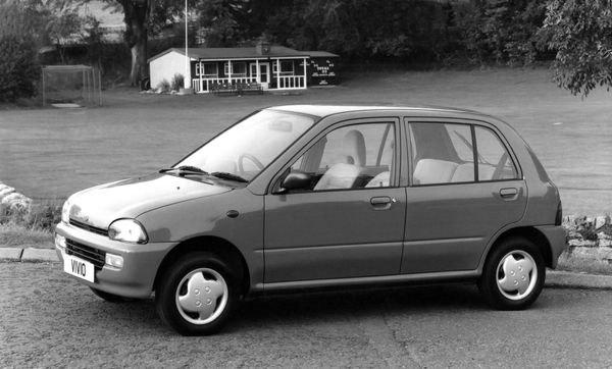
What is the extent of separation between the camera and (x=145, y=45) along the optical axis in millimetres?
77125

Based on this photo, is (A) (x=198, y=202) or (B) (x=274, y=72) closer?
(A) (x=198, y=202)

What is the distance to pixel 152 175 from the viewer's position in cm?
718

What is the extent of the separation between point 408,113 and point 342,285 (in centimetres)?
142

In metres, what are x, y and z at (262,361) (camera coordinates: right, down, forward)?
(-0.26, 1.05, 5.73)

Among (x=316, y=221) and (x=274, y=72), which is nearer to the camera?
(x=316, y=221)

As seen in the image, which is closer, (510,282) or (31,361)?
(31,361)

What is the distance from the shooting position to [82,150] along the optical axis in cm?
2534

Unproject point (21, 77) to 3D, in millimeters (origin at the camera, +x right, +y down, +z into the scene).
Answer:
(-16029, -6014, 54250)

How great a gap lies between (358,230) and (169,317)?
1466 millimetres

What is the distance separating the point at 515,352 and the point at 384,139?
6.26 ft

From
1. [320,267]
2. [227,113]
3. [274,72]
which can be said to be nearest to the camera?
[320,267]

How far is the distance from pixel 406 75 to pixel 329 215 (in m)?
72.5

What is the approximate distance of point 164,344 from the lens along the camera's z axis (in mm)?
6051

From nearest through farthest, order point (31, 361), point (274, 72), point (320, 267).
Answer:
point (31, 361), point (320, 267), point (274, 72)

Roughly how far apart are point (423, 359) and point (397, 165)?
1.66m

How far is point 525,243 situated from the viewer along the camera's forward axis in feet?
23.9

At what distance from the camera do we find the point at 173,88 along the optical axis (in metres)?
71.6

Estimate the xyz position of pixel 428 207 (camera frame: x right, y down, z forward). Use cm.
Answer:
(89, 17, 695)

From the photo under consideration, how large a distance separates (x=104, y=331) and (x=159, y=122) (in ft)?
110

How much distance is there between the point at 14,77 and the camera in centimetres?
5369

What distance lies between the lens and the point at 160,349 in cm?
593

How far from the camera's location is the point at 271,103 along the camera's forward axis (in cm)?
5575
